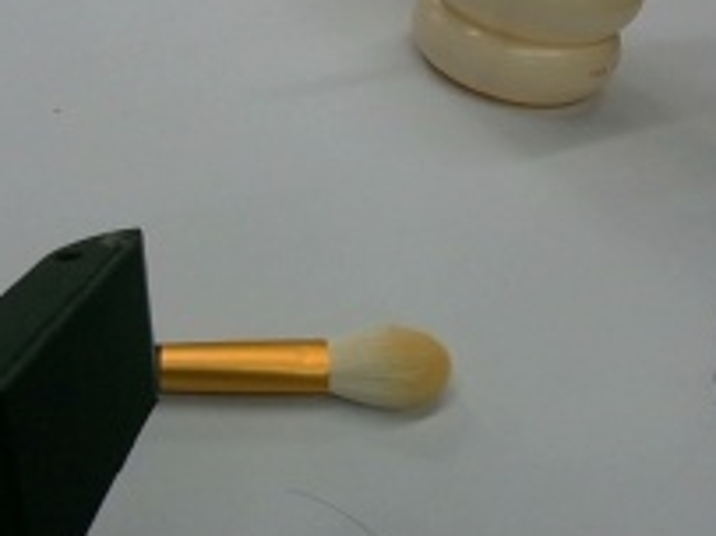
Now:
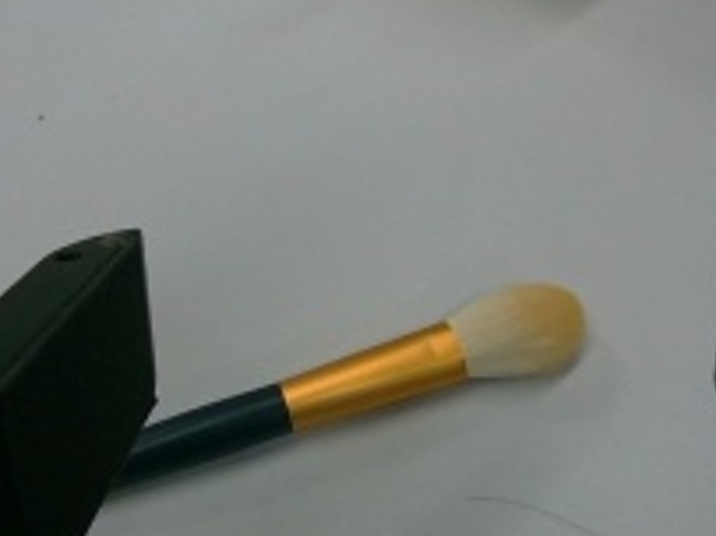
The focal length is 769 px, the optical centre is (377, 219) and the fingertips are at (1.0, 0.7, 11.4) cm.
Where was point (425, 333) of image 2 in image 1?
[302, 343]
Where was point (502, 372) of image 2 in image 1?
[360, 394]
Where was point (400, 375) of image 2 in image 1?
[266, 369]
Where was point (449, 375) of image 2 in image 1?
[310, 383]
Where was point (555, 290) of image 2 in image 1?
[429, 340]
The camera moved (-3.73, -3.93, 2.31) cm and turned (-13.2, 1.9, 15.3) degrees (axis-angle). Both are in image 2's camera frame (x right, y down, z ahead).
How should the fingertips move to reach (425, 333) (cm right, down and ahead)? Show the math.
In image 1: (302, 343)
Lens distortion: small
With the camera's turn undone = (302, 343) rotated by (13.2, -1.9, -15.3) degrees = (289, 185)
Shift in y = 185 - 333 = -148 px
Pixels from centre = 185 - 219 = -34 px
Depth = (focal length * move down - pixels from centre * move ahead) / shift = (769 * (-3.93) - (-34) * 2.31) / (-148) = (-3022.17 - (-78.54)) / (-148) = -2943.63 / (-148) = 19.9 cm
Right of the camera = (x - centre x) * depth / focal length = (425 - 377) * 19.9 / 769 = 1.2 cm
Down from the camera = (y - centre y) * depth / focal length = (333 - 219) * 19.9 / 769 = 3.0 cm
Offset = (right, down, depth) - fingertips = (1.2, 3.0, 19.9) - (1.0, 0.7, 11.4) = (0.2, 2.3, 8.5) cm
Between the fingers? no
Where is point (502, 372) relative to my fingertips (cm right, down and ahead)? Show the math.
In image 1: (360, 394)
Lens distortion: small
With the camera's turn undone = (360, 394) rotated by (13.2, -1.9, -15.3) degrees = (358, 218)
Shift in y = 218 - 372 = -154 px
Pixels from centre = 218 - 219 = -1 px
Depth = (focal length * move down - pixels from centre * move ahead) / shift = (769 * (-3.93) - (-1) * 2.31) / (-154) = (-3022.17 - (-2.31)) / (-154) = -3019.86 / (-154) = 19.6 cm
Right of the camera = (x - centre x) * depth / focal length = (502 - 377) * 19.6 / 769 = 3.2 cm
Down from the camera = (y - centre y) * depth / focal length = (372 - 219) * 19.6 / 769 = 3.9 cm
Offset = (right, down, depth) - fingertips = (3.2, 3.9, 19.6) - (1.0, 0.7, 11.4) = (2.2, 3.2, 8.2) cm
Between the fingers? no
